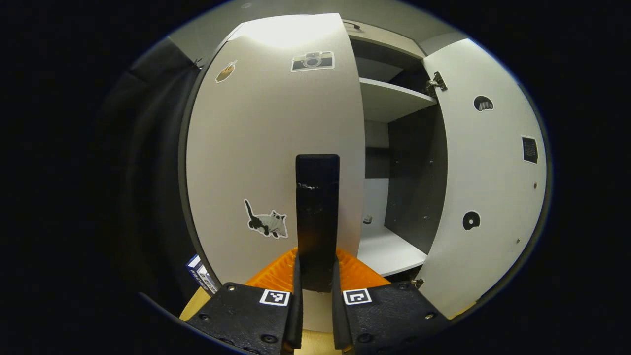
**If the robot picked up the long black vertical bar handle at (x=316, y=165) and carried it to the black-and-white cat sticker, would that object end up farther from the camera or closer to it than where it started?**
farther

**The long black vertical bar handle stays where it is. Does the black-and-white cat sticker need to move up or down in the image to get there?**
up

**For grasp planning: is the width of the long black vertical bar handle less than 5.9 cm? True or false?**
true

